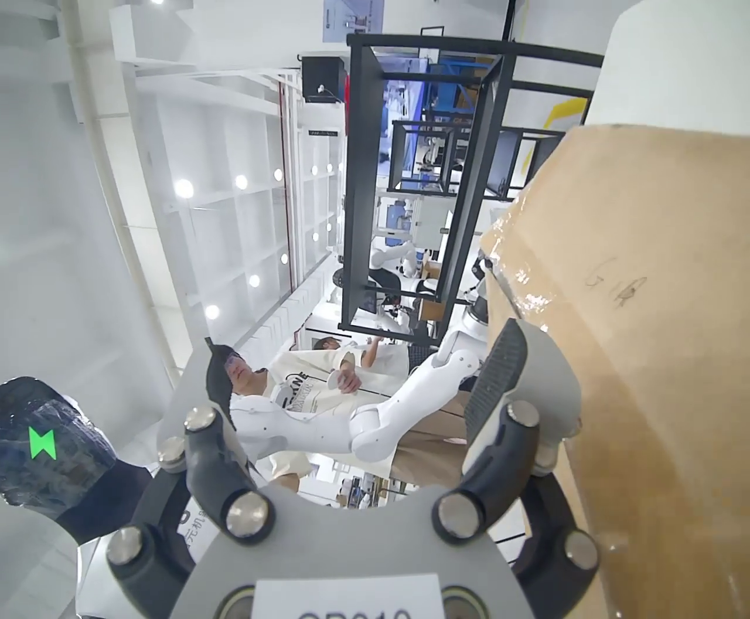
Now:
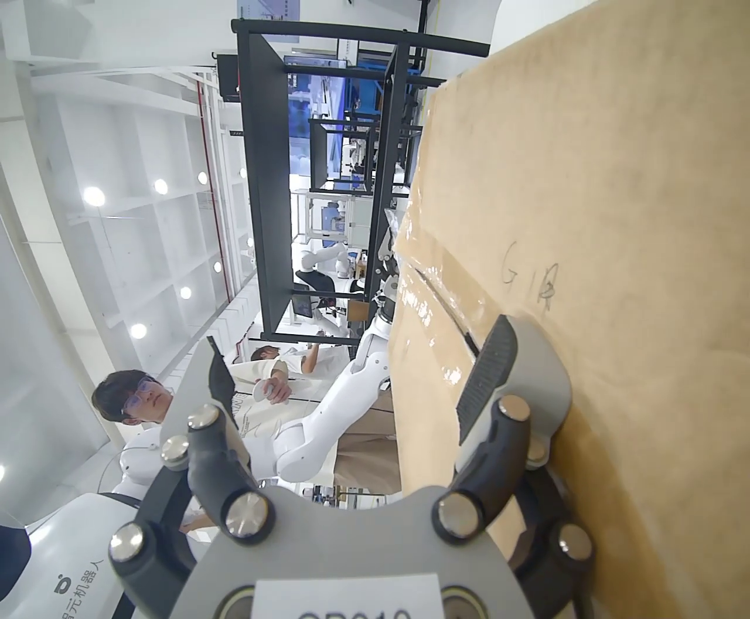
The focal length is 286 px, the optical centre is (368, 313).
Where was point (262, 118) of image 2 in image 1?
[363, 123]
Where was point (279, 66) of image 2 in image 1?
[379, 74]
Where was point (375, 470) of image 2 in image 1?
[433, 470]
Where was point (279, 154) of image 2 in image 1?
[371, 156]
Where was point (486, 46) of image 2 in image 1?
[596, 55]
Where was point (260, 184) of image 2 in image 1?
[355, 186]
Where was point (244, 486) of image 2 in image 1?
on the gripper
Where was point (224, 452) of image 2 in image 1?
on the gripper
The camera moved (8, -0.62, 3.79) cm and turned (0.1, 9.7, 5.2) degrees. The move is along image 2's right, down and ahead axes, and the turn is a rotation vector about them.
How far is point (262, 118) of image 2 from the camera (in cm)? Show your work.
Match in image 1: (363, 123)
Lens distortion: too large to triangulate
Depth by eye ~ 69.9 cm
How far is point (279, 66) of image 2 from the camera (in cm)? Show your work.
Match in image 1: (379, 74)
Lens distortion: too large to triangulate
Depth by eye ~ 76.9 cm
